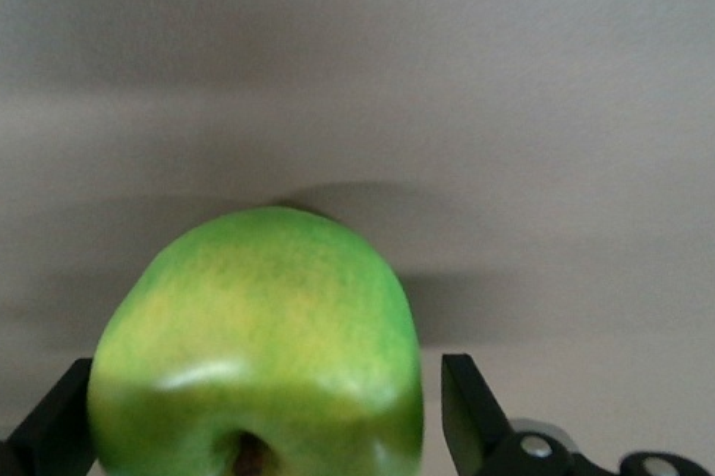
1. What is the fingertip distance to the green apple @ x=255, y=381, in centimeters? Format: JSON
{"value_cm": 5.0}
